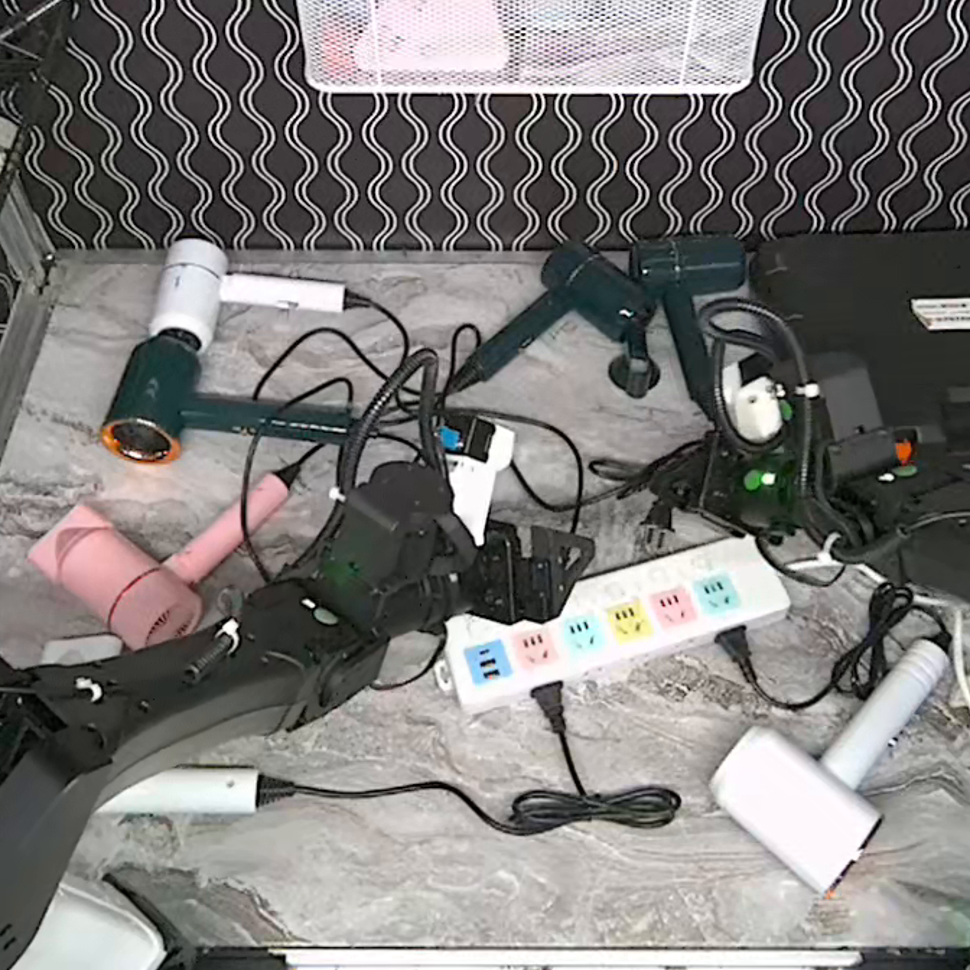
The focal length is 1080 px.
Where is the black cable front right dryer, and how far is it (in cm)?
(865, 660), 92.3 cm
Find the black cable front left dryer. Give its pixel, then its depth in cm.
(588, 803), 83.6 cm
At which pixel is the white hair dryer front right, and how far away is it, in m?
(801, 807), 0.812 m
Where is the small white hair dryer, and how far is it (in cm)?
(192, 280), 113.8 cm
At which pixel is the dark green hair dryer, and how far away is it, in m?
(583, 282), 1.138 m
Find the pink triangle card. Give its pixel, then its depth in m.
(439, 10), 0.933 m
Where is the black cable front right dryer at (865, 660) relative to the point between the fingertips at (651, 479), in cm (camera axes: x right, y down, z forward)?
18.4, 15.5, 0.5
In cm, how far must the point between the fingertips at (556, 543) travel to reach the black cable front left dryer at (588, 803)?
20.1
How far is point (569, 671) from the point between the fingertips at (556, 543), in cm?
12.4
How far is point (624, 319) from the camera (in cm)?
110.3
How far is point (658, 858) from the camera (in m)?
0.833
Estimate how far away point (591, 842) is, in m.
0.840
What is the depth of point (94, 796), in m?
0.458
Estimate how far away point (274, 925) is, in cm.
80.3
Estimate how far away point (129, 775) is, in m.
0.508
